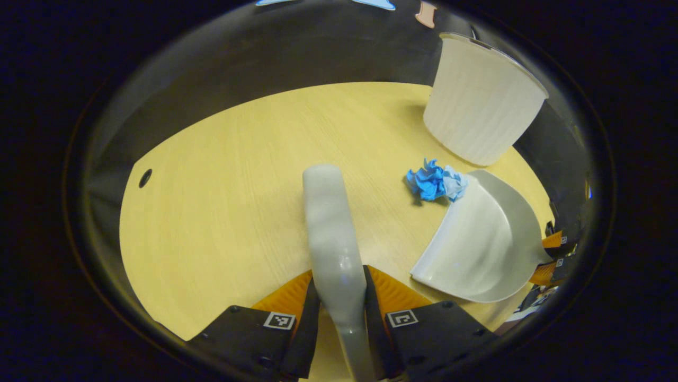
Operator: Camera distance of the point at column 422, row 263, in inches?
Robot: 6.3 inches
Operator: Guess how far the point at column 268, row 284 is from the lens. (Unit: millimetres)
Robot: 141 millimetres
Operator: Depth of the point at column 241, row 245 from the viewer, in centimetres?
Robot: 15.9 centimetres
